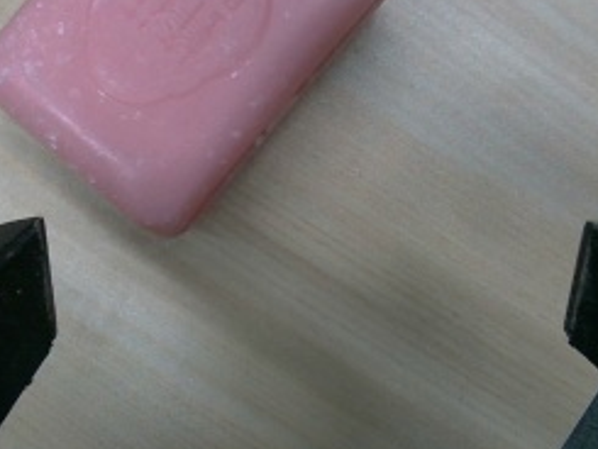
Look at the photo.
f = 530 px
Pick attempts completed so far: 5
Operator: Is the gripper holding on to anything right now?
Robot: No, its jaws are open and there is nothing between them in their grip.
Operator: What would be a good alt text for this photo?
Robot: A pink bar of soap lies on a pale wood-grain surface near the open jaws of a gripper.
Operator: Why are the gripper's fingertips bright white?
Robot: They aren't white; they're black.
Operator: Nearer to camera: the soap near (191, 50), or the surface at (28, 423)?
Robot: The soap near (191, 50).
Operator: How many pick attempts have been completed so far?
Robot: 5 pick attempts
